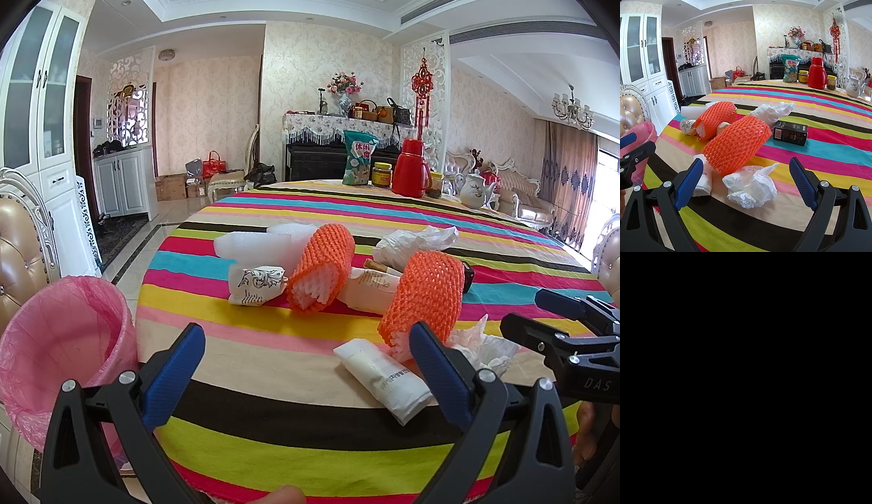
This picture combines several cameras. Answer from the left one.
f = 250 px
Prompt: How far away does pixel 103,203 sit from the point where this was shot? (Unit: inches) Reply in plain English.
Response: Seen from the camera, pixel 103,203 lies at a depth of 95.4 inches.

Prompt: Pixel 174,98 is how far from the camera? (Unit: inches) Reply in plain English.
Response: From where the picture was taken, pixel 174,98 is about 123.4 inches away.

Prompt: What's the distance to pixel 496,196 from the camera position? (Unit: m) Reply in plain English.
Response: Pixel 496,196 has a depth from the camera of 3.026 meters.

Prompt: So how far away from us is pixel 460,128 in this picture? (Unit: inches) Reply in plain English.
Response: Seen from the camera, pixel 460,128 lies at a depth of 119.6 inches.

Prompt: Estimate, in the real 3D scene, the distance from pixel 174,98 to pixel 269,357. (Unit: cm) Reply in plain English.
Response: The distance separating pixel 174,98 and pixel 269,357 is roughly 458.7 centimeters.

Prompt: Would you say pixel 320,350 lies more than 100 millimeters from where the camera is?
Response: yes

